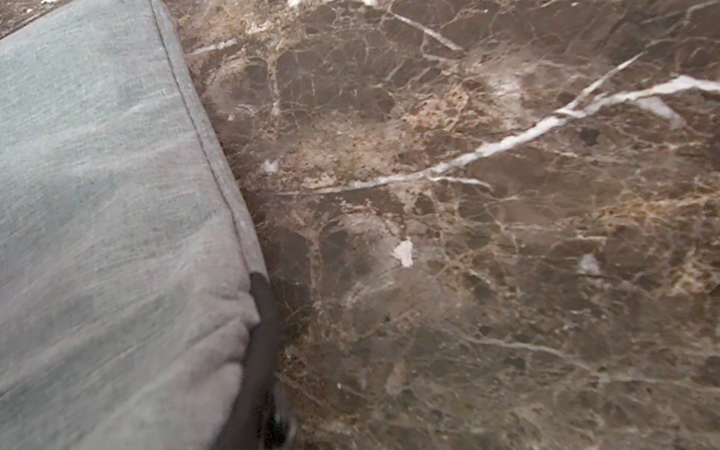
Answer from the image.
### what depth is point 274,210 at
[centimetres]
24.4 centimetres

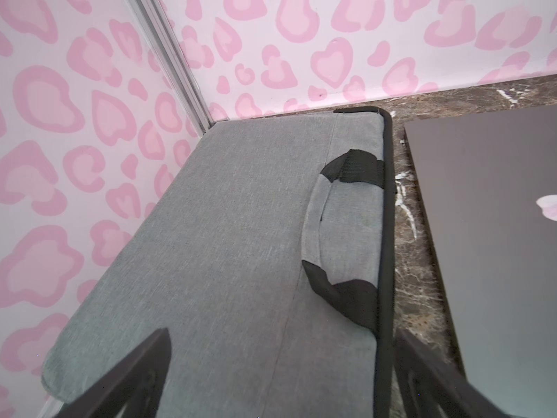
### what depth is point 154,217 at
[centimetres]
30.9 centimetres

